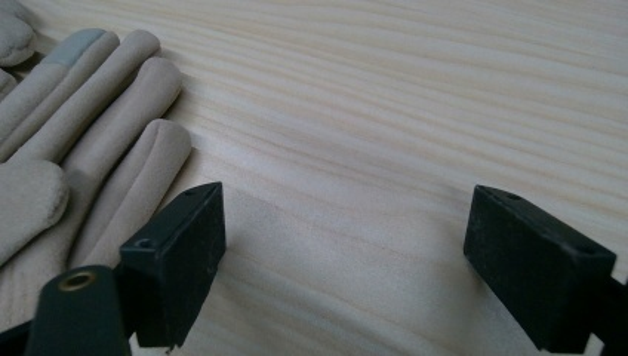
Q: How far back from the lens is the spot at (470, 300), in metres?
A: 0.098 m
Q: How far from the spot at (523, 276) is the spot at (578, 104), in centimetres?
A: 10.5 cm
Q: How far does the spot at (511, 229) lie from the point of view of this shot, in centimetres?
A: 7.1 cm
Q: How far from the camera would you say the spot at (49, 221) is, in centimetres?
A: 9.4 cm
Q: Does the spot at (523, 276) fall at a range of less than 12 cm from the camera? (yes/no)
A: yes
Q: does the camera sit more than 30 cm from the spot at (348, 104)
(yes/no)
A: no
